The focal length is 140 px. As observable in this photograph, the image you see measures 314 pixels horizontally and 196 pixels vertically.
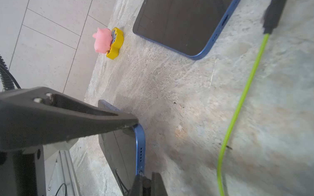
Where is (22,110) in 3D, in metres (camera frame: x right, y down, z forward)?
(-0.065, 0.006, 0.063)

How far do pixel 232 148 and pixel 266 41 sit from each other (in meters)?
0.065

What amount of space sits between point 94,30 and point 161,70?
347mm

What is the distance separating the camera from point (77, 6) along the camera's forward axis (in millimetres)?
374

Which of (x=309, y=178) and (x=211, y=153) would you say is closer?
(x=309, y=178)

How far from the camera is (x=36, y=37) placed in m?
0.334

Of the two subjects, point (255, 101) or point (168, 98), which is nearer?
point (255, 101)

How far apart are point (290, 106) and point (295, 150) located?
0.072ft

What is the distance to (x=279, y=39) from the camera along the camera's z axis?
0.094m

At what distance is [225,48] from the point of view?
0.118 m

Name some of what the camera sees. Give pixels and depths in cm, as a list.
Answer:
- small black plug [146,183]: 8.2 cm
- yellow block [116,46]: 26.7 cm

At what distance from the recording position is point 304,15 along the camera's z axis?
0.292 ft

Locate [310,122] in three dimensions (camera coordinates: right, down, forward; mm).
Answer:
(77, 12, 77)

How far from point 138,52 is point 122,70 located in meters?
0.046

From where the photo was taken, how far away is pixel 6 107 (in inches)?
2.35

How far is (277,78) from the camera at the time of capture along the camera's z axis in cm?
9.0

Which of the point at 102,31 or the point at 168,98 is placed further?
the point at 102,31

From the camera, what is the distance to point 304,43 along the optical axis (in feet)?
0.281
